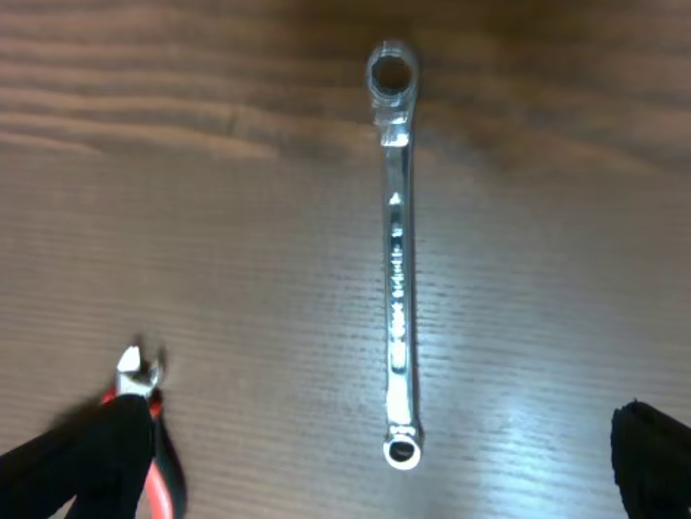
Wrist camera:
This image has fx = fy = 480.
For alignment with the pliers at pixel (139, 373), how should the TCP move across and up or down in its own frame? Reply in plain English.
The gripper should go 0.11 meters left and 0.07 meters down.
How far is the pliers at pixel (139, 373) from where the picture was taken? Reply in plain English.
That's 0.21 meters.
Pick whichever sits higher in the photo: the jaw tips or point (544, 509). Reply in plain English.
The jaw tips are higher in the photo.
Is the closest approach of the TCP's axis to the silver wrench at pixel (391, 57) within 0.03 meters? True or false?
false
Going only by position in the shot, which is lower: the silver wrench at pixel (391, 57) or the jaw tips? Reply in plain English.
In the shot, the jaw tips appear lower than the silver wrench at pixel (391, 57).
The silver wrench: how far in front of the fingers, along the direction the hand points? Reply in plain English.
The silver wrench: 0.11 meters.
